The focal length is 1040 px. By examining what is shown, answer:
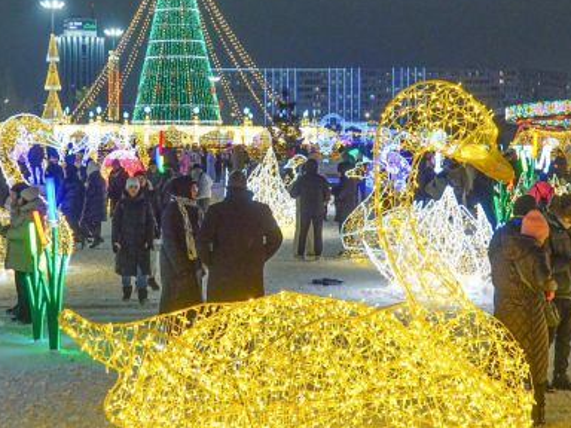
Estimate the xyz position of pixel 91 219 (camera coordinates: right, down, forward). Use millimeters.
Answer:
(-3177, 85, 16996)

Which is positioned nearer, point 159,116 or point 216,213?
point 216,213

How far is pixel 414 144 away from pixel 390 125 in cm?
60

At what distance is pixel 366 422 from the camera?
18.6ft

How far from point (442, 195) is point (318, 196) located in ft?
9.93

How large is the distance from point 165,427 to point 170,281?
328 cm

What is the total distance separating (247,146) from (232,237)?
36.7 meters

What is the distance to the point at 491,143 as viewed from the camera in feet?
26.3

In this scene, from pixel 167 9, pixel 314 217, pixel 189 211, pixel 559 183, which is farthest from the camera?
pixel 167 9

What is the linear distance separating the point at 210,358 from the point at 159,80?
39.5 metres

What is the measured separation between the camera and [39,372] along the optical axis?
8.24m

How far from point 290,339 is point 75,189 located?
13.2 meters

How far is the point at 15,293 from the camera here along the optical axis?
39.8ft

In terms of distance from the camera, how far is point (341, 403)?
4.99 m

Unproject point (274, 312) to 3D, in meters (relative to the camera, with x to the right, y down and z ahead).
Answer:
(-0.06, 0.52, 5.51)

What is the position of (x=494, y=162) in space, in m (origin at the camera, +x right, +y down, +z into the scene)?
(1.56, -0.38, 7.83)

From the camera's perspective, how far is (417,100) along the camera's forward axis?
837 cm

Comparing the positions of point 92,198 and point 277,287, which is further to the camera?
point 92,198

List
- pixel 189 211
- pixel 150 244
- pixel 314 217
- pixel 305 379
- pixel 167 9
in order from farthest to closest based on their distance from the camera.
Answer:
pixel 167 9, pixel 314 217, pixel 150 244, pixel 189 211, pixel 305 379

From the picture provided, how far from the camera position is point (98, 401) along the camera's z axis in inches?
290

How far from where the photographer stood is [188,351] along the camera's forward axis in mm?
5045

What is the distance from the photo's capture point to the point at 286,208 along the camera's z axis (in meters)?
19.8

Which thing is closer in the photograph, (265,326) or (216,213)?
(265,326)
